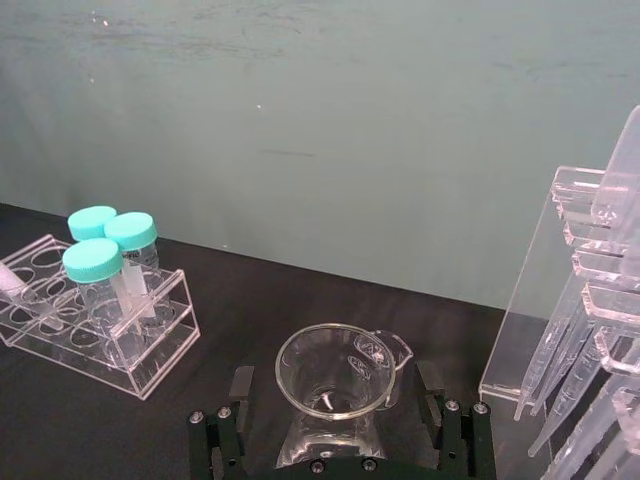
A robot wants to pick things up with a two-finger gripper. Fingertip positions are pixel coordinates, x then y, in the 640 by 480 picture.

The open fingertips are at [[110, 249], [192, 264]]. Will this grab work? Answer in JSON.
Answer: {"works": false, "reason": "finger_hits_object"}

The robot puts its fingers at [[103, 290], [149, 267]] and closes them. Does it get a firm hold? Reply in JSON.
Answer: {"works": false, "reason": "too_narrow"}

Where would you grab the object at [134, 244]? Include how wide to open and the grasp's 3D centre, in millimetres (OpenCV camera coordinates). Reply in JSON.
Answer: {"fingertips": [[55, 298], [162, 238]], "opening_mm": 86, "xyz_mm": [-151, 18, 290]}

